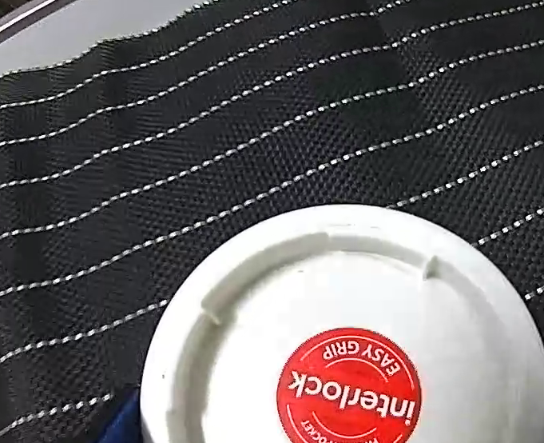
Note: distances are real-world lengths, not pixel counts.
> From the spot at pixel (x=334, y=392), how far is the spot at pixel (x=424, y=46)? Roughly is fine.
5 inches
> Q: distance between the spot at pixel (x=332, y=194) and the spot at pixel (x=99, y=112)? Roughly is fine.
4 inches
> Guess how far the spot at pixel (x=236, y=67) is from the lens. Roughly is fine.
7 inches
> What distance separates the spot at pixel (x=416, y=40) from the camera? Roughly is fine.
7 inches
> Less than 6 inches between the lens and the spot at pixel (x=287, y=349)?
yep
> What's the camera depth reading for the spot at pixel (x=334, y=392)? Roughly is fine.
4 inches
> Estimate the distance that separates the spot at pixel (x=236, y=67) and the spot at pixel (x=287, y=349). Roughly is fine.
4 inches
